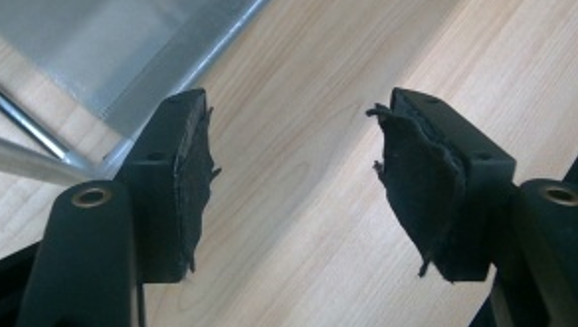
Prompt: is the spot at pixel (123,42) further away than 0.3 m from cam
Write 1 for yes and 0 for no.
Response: 0

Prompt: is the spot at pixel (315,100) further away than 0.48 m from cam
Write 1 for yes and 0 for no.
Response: 0

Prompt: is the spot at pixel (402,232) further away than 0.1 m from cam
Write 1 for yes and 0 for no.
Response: 1

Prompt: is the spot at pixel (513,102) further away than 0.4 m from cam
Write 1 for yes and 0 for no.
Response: 0

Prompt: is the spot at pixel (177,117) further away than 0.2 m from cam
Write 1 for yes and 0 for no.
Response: 0

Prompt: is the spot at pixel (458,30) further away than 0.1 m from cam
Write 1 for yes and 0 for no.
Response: 1

